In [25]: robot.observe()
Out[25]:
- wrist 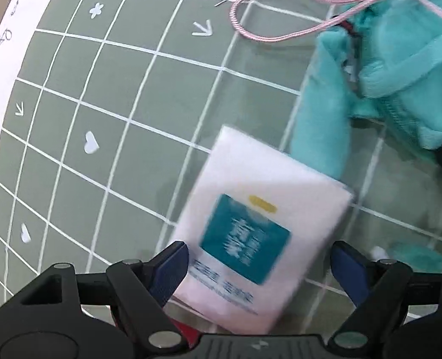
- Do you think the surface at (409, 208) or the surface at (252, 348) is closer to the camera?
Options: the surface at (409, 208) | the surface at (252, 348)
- the surface at (252, 348)
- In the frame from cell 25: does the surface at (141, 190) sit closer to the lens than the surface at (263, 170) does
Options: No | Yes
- No
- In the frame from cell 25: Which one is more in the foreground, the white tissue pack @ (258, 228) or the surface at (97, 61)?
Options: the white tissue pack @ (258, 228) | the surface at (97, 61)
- the white tissue pack @ (258, 228)
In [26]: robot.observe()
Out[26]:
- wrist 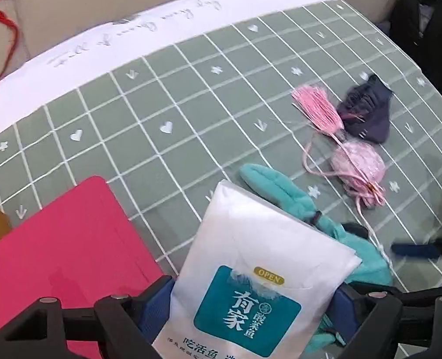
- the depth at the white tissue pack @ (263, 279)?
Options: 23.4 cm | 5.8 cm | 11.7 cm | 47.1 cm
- 11.7 cm
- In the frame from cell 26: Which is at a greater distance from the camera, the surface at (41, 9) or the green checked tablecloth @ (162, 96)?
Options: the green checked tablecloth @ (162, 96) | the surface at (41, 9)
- the surface at (41, 9)
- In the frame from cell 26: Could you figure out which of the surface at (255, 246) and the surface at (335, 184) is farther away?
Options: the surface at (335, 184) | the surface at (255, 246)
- the surface at (335, 184)
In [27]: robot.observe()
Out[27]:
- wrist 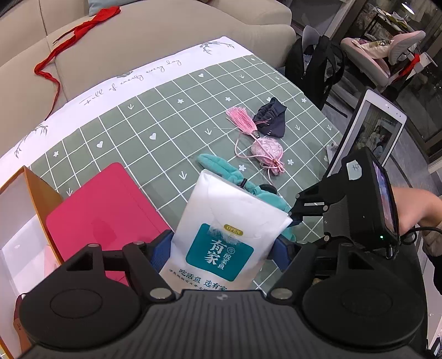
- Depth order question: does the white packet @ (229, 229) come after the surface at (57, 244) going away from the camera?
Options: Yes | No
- No
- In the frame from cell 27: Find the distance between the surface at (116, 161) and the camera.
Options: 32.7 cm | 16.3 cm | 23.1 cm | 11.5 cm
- 32.7 cm
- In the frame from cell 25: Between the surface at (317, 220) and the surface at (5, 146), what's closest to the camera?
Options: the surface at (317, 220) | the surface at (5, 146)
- the surface at (317, 220)
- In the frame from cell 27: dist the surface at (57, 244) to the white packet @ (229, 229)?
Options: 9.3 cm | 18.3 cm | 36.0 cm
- 18.3 cm
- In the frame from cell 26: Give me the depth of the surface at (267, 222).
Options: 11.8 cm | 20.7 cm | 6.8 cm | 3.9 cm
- 11.8 cm
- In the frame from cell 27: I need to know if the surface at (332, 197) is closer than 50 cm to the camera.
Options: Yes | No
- Yes
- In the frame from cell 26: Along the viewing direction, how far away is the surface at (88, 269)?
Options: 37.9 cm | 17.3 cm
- 17.3 cm
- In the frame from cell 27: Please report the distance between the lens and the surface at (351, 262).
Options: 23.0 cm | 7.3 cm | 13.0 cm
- 7.3 cm
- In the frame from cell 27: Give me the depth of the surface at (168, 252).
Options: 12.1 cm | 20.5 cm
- 12.1 cm
